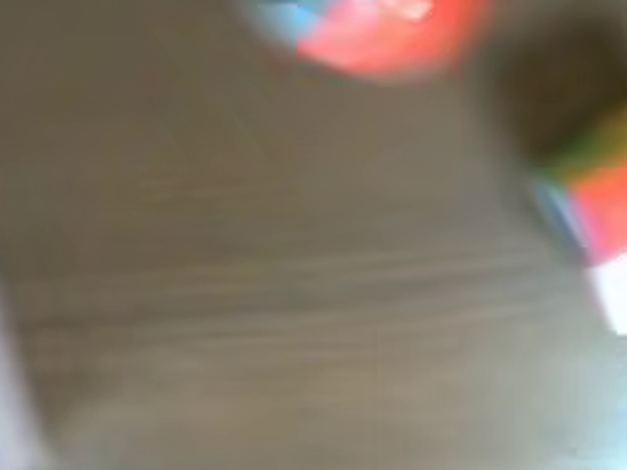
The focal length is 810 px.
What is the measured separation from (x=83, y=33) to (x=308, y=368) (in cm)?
13.2

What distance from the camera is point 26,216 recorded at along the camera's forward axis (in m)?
0.29

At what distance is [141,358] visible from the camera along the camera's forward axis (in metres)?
0.30

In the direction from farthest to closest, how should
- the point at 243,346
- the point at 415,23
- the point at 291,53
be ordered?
the point at 243,346, the point at 291,53, the point at 415,23

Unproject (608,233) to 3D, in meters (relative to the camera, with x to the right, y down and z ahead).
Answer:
(0.085, -0.001, 0.224)

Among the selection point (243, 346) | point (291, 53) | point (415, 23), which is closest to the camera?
point (415, 23)

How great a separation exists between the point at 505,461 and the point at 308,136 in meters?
0.14

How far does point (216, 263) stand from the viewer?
0.29 m

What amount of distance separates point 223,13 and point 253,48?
14 millimetres

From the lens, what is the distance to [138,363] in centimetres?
30.0

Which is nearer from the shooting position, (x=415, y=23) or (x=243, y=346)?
(x=415, y=23)

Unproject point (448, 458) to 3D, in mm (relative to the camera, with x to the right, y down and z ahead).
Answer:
(51, 85, 301)

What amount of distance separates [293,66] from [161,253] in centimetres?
7.8

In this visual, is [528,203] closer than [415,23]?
No

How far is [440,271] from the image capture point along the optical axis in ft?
0.92

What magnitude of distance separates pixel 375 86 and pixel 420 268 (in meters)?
0.06

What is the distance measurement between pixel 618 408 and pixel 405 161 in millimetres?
124

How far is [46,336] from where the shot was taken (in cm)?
30.1

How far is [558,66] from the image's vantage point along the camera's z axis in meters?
0.26

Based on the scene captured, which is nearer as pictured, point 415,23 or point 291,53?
point 415,23

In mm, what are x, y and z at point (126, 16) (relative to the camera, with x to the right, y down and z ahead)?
(-56, -67, 270)

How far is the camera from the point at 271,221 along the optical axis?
0.28 meters

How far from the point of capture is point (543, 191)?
0.27m
